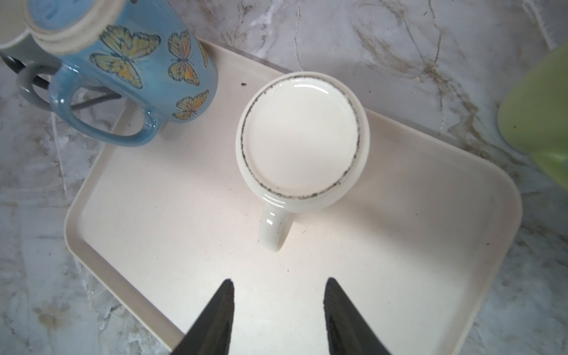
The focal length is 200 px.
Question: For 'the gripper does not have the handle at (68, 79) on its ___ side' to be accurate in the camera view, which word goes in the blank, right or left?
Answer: right

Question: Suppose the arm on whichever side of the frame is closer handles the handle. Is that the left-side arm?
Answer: yes

